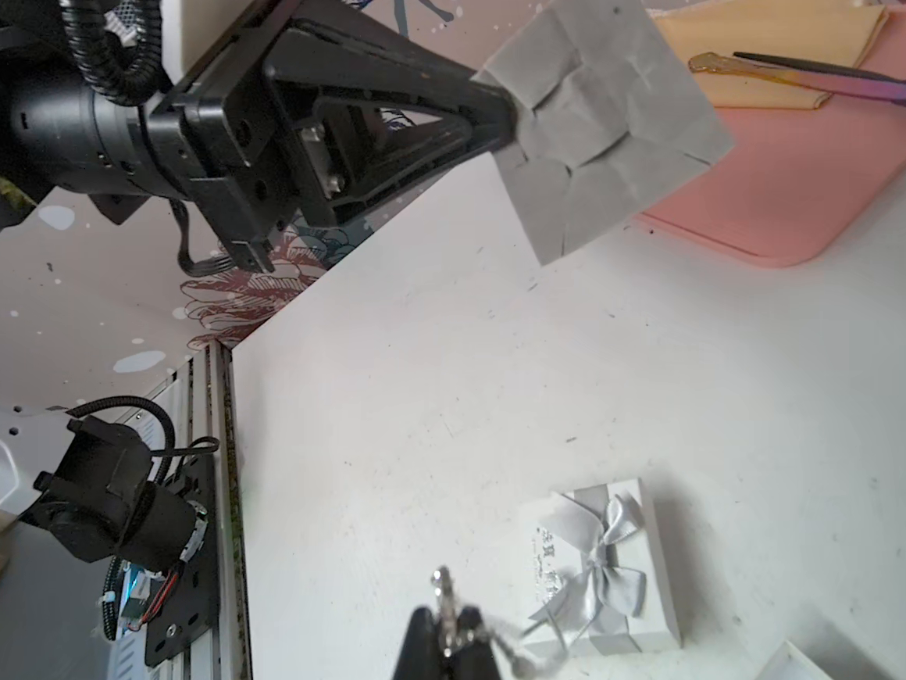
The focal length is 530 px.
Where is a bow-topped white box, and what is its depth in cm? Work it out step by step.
Location: (597, 545)
Edge pixels: (534, 583), (663, 562)
Size in pixels = sqrt((663 - 534)^2 + (583 - 562)^2) = 131 px
Real size: about 6.7 cm
Depth = focal length * real size / size in pixels = 530 * 6.7 / 131 = 27.1 cm
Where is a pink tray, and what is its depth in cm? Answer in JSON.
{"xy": [811, 165], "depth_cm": 40.2}
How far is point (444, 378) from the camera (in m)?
0.47
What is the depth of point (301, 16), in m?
0.18
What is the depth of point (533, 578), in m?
0.29
